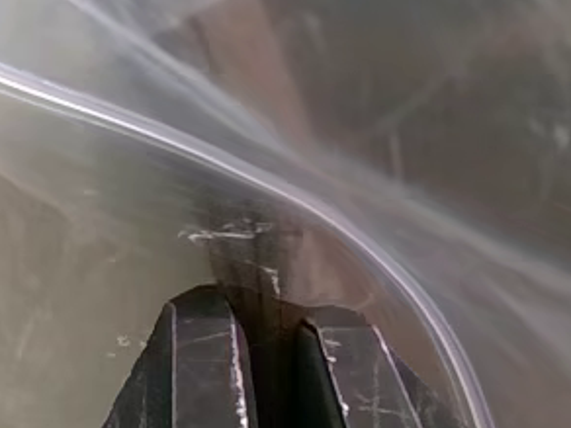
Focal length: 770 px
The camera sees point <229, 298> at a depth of 88 millimetres.
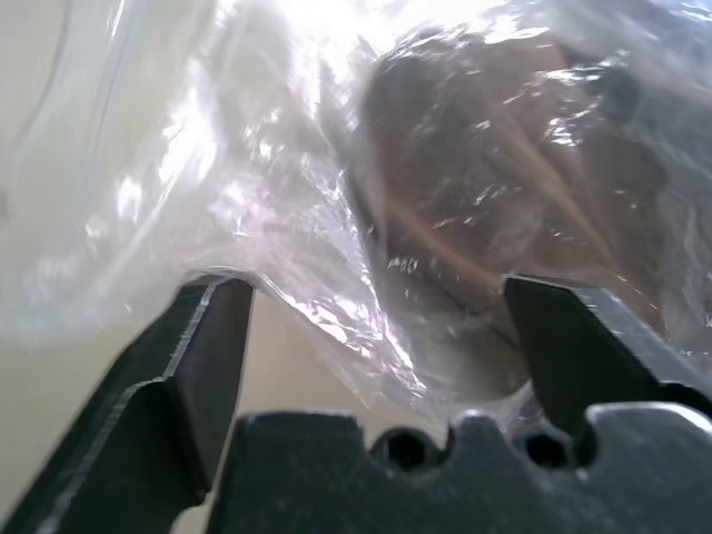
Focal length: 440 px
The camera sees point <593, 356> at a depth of 72 millimetres.
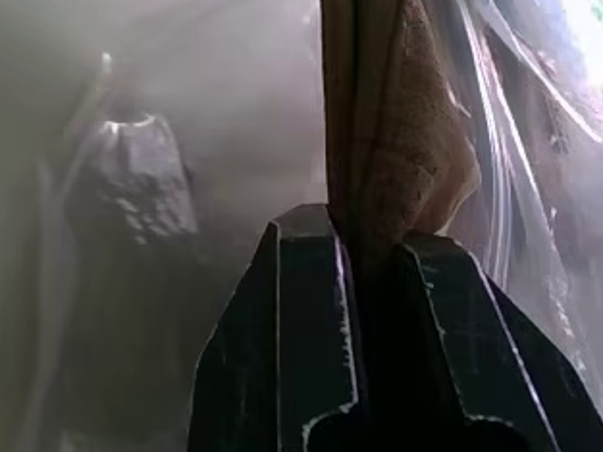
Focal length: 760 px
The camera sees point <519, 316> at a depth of 75 millimetres.
